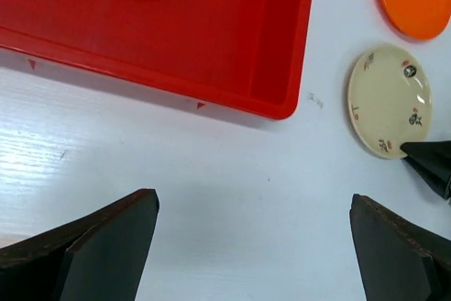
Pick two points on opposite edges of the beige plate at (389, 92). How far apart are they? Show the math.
Physical size ~ 15.3 cm
Edges: (389, 45), (389, 158)
Size in pixels = 158 - 45 = 113 px
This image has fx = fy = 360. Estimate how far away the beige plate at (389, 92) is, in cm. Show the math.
Depth = focal length * physical size / size in pixels = 360 * 15.3 / 113 = 48.7 cm
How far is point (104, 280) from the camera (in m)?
0.105
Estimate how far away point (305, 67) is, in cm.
43.2
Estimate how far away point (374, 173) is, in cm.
47.9
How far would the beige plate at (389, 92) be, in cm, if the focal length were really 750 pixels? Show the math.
Depth = focal length * physical size / size in pixels = 750 * 15.3 / 113 = 101.5 cm
